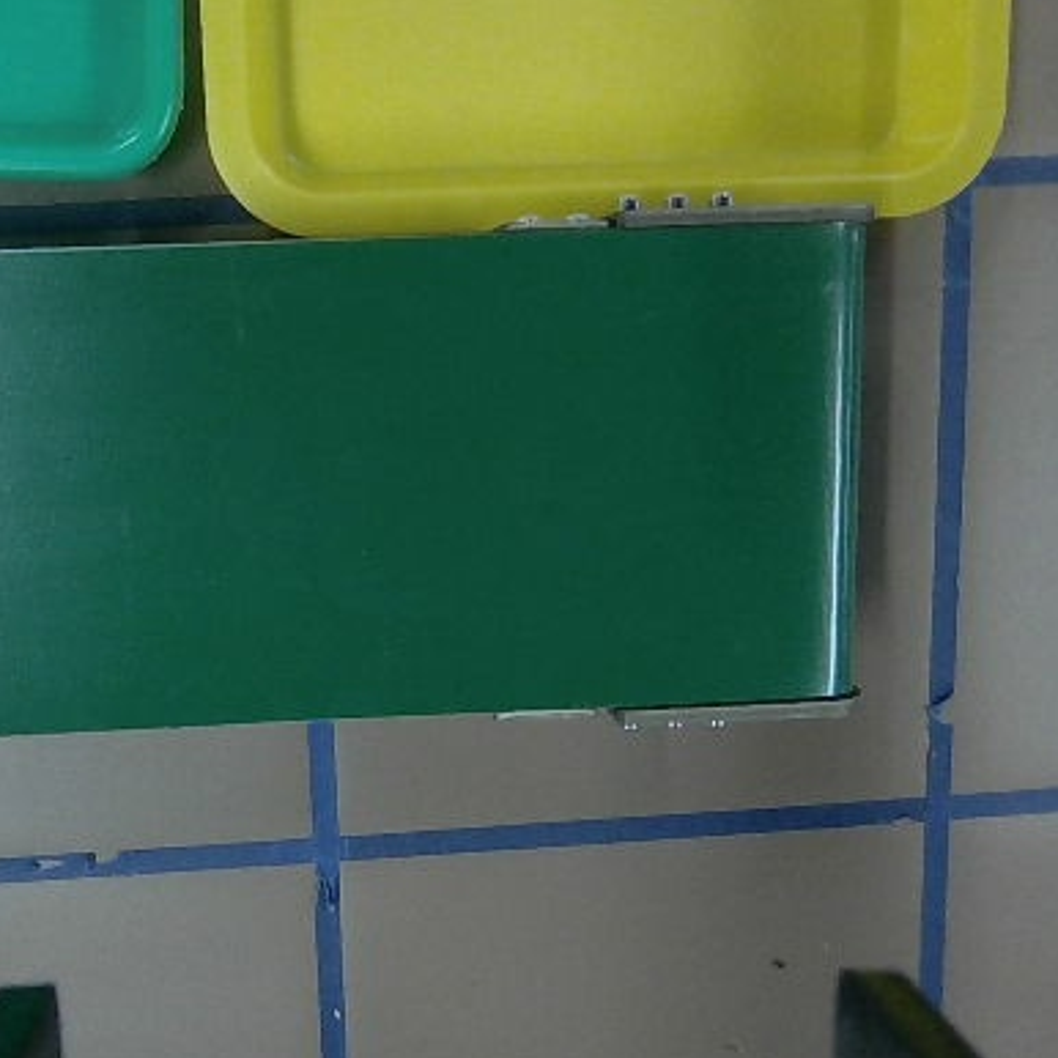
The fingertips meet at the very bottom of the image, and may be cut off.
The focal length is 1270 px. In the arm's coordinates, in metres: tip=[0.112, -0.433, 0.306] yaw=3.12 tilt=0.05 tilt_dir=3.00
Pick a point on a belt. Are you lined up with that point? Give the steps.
Belt: pixel (149, 481)
Going straight down, the gripper lands at: (355, 654)
Error right in the image ~ -0.062 m
Error up in the image ~ 0.056 m
Image right, in the arm's axes = (cos(yaw), sin(yaw)) = (cos(3.12), sin(3.12)) = (-1.000, 0.022)
Image up, in the arm's axes = (-sin(yaw), cos(yaw)) = (-0.022, -1.000)
Move = error right * image right + error up * image up = -0.062 * (-1.000, 0.022) + 0.056 * (-0.022, -1.000) = (0.061, -0.057) m
New position = tip + move = (0.112, -0.433) + (0.061, -0.057) = (0.173, -0.490) m
Length of the move = sqrt(0.061**2 + (-0.057)**2) = 0.083 m
Lined up (within 0.02 m)? 0.083 >= 0.02, so no
